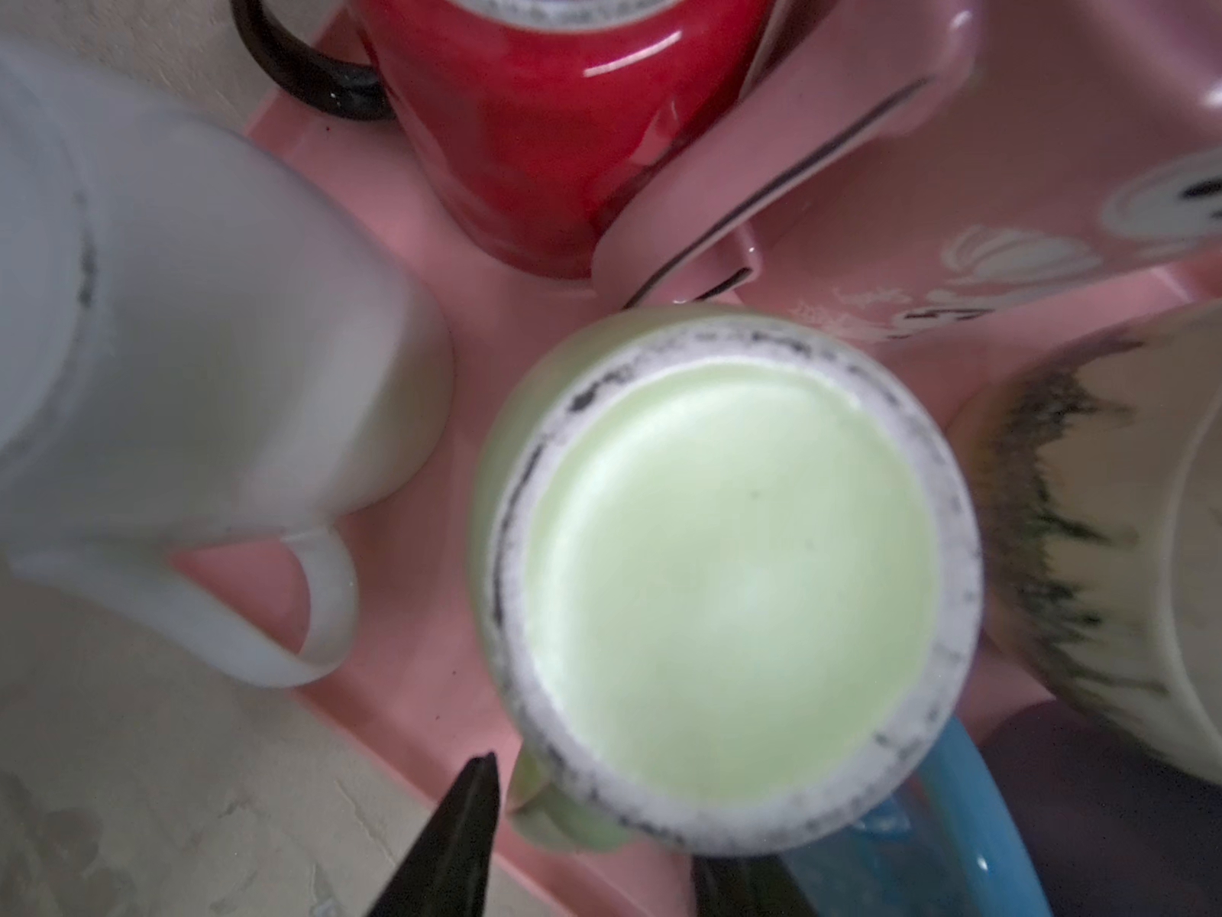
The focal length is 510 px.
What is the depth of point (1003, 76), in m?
0.061
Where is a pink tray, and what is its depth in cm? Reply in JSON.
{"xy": [411, 698], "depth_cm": 16.0}
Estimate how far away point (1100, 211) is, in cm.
6.8
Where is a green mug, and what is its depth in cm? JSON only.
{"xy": [726, 539], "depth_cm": 5.9}
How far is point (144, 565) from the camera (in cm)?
7.8
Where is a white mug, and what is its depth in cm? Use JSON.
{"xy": [172, 371], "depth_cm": 6.5}
